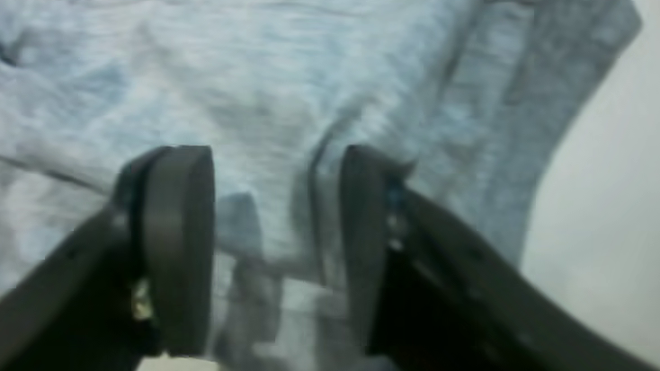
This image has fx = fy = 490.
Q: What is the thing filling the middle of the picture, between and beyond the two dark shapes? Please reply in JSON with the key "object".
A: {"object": "crumpled, mottled blue-grey fabric"}
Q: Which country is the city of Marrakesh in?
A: Marrakesh is in Morocco.
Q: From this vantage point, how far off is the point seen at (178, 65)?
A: Roughly 16.3 centimetres
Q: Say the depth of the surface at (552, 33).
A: Roughly 16.0 centimetres
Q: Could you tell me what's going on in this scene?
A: Two dark gripper fingers reach in from the bottom of the view over a wrinkled, mottled blue-grey cloth. The cloth lies on a pale surface, which shows at the right. The picture is rather blurry, so fine details are hard to make out.
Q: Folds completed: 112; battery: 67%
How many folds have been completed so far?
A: 112 folds
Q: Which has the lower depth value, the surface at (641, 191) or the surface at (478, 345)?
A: The surface at (478, 345)
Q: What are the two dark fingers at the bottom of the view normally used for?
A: They are normally used for gripping and picking things up.
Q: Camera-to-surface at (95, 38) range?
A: Roughly 17.4 centimetres
